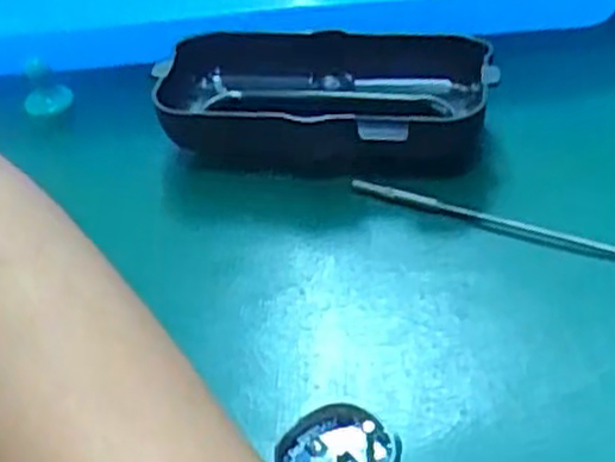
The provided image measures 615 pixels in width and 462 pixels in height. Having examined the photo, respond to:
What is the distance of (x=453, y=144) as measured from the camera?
0.899 feet

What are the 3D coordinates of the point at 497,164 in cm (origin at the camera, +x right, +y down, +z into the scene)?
(6.0, -2.1, 27.4)

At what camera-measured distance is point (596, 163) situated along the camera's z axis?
0.930 ft

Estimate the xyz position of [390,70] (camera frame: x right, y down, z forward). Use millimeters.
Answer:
(30, -57, 307)

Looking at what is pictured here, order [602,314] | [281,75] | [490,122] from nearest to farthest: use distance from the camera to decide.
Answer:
[602,314]
[490,122]
[281,75]

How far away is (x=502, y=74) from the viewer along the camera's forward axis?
28.2cm

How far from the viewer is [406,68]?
1.004 ft

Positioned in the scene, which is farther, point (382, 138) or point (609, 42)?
point (609, 42)

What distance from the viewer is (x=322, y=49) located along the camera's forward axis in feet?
1.01

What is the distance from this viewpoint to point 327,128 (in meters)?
0.27

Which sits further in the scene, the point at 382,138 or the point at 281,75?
the point at 281,75

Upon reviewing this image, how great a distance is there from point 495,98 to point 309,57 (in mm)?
69

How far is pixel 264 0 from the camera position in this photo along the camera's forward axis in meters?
0.31

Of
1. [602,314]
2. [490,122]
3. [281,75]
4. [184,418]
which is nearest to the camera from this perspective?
[184,418]

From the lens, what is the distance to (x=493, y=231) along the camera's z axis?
0.26 m

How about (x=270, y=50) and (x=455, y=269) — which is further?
(x=270, y=50)

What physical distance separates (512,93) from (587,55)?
0.06m

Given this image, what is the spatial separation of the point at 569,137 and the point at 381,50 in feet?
0.23

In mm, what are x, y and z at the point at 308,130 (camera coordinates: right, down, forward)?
(0, -32, 270)

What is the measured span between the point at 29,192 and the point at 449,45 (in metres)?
0.16

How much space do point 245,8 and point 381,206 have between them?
9.7 centimetres

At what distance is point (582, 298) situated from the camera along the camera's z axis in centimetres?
23.9

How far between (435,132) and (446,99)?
2.8cm
